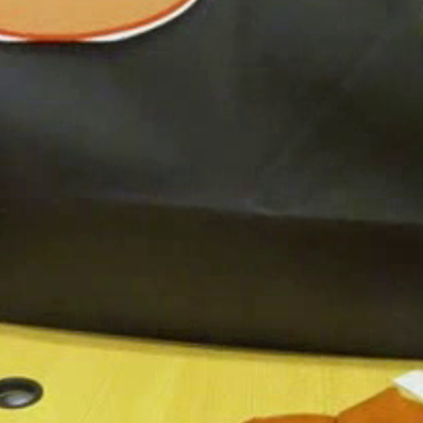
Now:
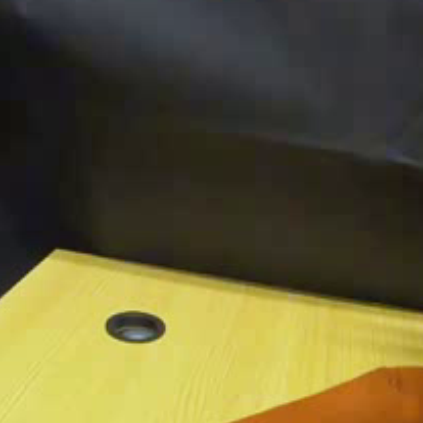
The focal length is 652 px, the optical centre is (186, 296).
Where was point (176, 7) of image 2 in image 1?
[24, 74]
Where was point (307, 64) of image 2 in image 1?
[154, 120]
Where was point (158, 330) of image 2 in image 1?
[36, 394]
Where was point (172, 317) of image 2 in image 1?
[50, 381]
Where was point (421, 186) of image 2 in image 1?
[283, 232]
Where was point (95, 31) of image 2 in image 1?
out of view
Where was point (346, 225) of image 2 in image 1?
[214, 276]
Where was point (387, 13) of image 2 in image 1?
[230, 61]
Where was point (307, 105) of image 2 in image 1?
[158, 161]
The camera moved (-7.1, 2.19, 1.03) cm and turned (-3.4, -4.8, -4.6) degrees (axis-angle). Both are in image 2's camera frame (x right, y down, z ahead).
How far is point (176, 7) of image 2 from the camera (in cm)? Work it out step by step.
In image 1: (24, 74)
Lens distortion: too large to triangulate
Depth: about 51.7 cm
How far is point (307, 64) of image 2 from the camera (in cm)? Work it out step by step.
In image 1: (154, 120)
Lens distortion: too large to triangulate
Depth: about 52.1 cm
